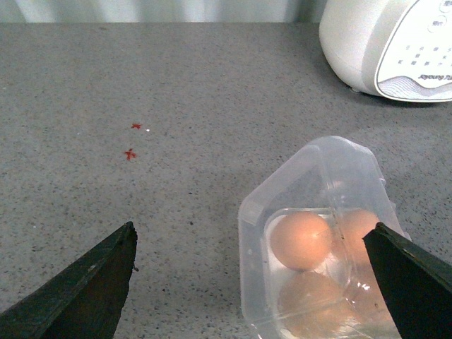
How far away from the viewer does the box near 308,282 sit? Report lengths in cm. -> About 17.5 cm.
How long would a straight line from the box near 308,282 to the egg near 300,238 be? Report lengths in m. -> About 0.029 m.
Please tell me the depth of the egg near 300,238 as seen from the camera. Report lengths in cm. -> About 19.1 cm.
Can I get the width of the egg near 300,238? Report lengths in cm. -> About 4.2 cm.
